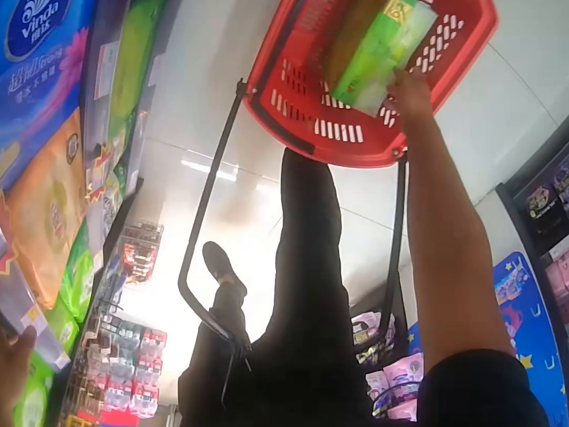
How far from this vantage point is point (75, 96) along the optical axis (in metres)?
0.385

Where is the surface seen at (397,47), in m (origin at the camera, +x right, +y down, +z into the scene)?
(0.214, -0.309, 0.516)

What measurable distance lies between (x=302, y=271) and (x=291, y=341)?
0.427ft

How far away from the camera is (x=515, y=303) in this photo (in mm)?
839

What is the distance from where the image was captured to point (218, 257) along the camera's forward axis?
3.983 feet

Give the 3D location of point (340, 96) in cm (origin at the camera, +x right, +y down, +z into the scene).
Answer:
(11.3, -23.0, 59.7)

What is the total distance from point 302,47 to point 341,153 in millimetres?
335

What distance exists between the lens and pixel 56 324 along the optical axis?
567mm

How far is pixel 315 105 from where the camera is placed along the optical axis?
0.703 m

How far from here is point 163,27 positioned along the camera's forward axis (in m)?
0.620

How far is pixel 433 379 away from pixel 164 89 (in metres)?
0.988

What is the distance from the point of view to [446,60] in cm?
47.6

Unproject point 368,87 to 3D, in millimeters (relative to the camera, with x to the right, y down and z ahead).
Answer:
(166, -245, 580)

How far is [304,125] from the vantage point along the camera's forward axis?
63.2cm

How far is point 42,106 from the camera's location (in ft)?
0.952
